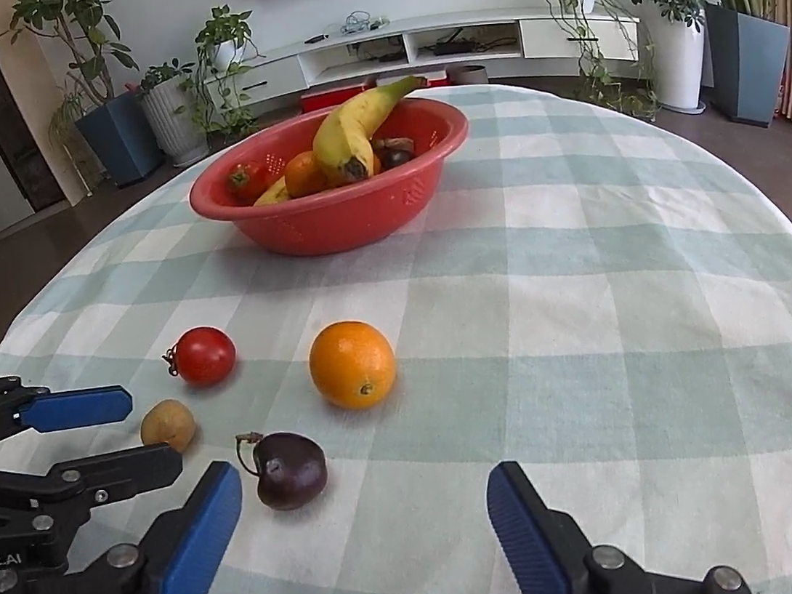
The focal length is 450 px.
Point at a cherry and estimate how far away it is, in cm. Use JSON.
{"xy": [291, 470], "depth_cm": 15.6}
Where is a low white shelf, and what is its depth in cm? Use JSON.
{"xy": [432, 42], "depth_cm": 171.6}
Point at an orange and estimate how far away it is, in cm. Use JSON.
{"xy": [352, 363], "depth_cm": 17.5}
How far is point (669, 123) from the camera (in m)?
1.321
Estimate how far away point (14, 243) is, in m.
2.582
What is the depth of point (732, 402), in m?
0.140
